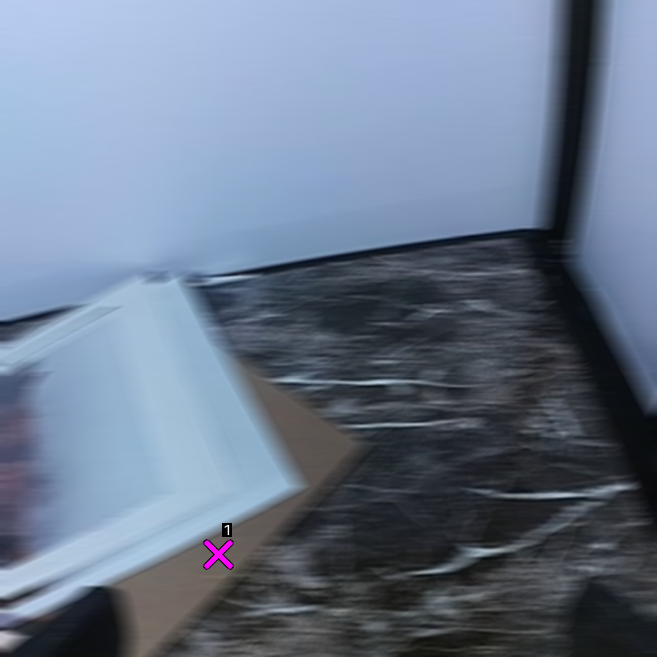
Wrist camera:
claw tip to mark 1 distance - 28.3 centimetres
